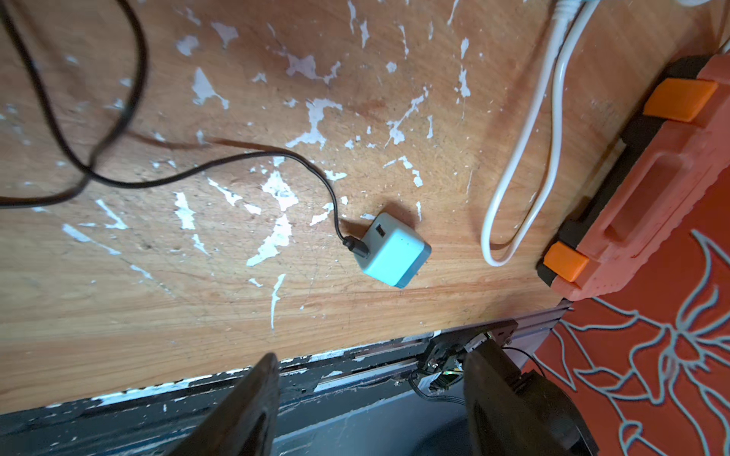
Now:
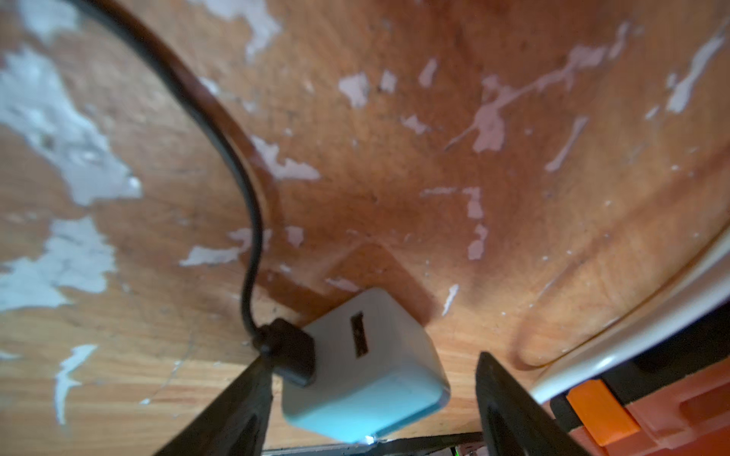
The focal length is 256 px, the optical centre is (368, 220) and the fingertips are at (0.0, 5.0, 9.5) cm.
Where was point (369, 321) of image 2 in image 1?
[382, 224]
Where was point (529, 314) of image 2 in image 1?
[470, 207]
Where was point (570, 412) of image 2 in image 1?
[548, 271]
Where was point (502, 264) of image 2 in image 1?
[435, 183]
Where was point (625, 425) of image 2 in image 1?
[579, 261]
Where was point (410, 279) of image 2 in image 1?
[395, 205]
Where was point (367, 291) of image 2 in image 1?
[378, 216]
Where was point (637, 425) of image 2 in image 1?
[585, 257]
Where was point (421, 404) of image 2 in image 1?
[417, 251]
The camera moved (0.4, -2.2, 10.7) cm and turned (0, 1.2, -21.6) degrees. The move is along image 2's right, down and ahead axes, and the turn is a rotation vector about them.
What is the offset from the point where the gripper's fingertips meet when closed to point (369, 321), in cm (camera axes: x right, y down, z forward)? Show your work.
In image 1: (382, 224)
Lens distortion: small
Without the rotation = (382, 224) rotated by (0, -1.2, 21.6) degrees = (374, 228)
Disparity in y = 228 - 321 = -93 px
Pixels from centre = 228 - 220 = 8 px
Depth = (focal length * move down - pixels from centre * move ahead) / disparity = (256 * (-2.2) - 8 * 10.7) / (-93) = (-563.2 - 85.6) / (-93) = -648.8 / (-93) = 7.0 cm
Right of the camera ≈ 0.0 cm
Down from the camera ≈ 2.6 cm
From the fingertips = (right, down, depth) - fingertips = (0.0, 2.6, 7.0) - (0.0, 5.0, 9.5) = (0.0, -2.4, -2.5) cm
If I closed now, would that point be between the fingertips? no
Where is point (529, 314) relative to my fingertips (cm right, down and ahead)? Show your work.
In image 1: (470, 207)
Lens distortion: small, but non-square pixels can throw off triangulation
Depth by eye ≈ 13.1 cm
Right of the camera ≈ 8.2 cm
Down from the camera ≈ 4.5 cm
From the fingertips = (right, down, depth) - fingertips = (8.2, 4.5, 13.1) - (0.0, 5.0, 9.5) = (8.2, -0.5, 3.6) cm
If I closed now, would that point be between the fingertips? no
